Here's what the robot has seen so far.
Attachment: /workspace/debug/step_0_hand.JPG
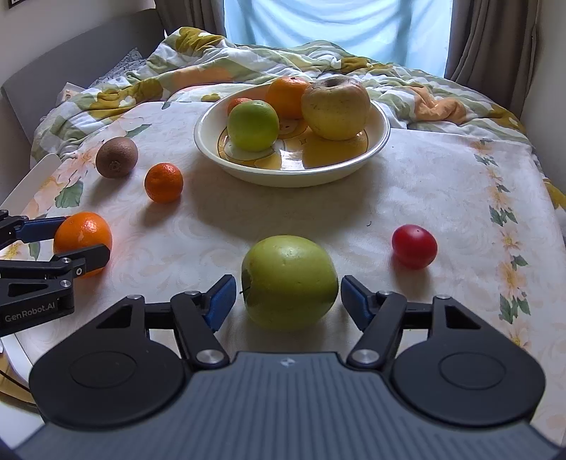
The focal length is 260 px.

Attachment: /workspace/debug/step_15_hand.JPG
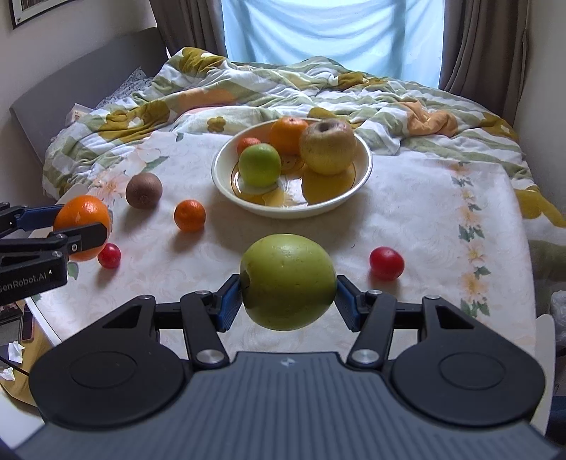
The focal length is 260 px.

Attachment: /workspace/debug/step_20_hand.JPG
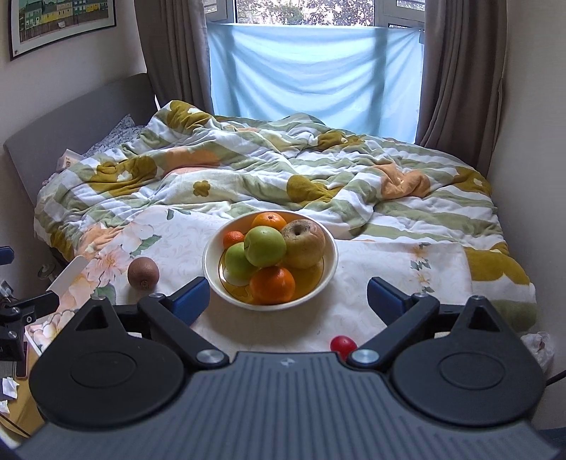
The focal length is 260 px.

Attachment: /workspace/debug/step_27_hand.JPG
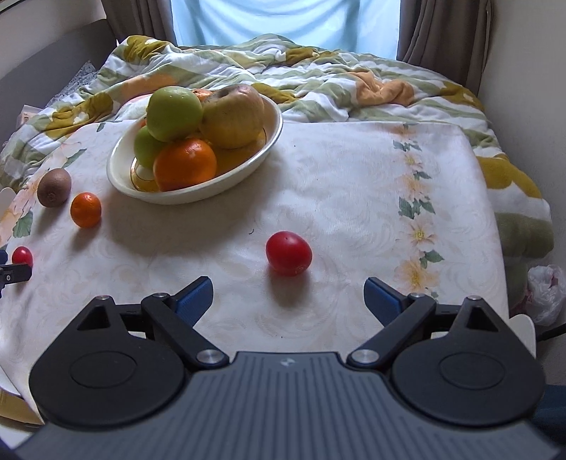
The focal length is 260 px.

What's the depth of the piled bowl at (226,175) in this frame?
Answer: 8.1 inches
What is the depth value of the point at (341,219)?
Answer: 8.5 inches
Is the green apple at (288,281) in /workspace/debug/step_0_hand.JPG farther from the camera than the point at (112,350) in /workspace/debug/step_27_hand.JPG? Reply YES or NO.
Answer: YES
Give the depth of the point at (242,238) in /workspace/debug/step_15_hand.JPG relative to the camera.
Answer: 11.0 inches
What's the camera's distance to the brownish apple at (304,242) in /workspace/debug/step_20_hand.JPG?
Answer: 13.8 inches
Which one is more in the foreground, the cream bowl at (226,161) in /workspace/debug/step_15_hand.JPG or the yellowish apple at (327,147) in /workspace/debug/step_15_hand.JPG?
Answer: the yellowish apple
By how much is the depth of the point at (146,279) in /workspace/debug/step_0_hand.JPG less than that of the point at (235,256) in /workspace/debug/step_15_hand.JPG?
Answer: 3.5 inches
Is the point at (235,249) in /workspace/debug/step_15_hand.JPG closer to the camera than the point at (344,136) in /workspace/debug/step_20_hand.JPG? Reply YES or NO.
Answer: YES
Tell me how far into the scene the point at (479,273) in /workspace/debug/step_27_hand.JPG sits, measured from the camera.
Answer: 6.6 inches
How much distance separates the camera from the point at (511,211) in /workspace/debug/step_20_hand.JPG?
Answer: 31.6 inches
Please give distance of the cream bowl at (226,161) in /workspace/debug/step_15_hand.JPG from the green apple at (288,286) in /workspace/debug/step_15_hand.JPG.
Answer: 10.5 inches
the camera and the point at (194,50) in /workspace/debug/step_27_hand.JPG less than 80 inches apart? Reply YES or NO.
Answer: YES
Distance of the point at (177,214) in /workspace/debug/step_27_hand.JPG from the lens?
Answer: 8.9 inches
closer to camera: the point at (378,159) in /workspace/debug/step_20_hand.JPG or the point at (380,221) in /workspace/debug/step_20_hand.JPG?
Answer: the point at (380,221) in /workspace/debug/step_20_hand.JPG
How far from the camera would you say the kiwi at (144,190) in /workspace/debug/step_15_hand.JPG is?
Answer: 11.9 inches
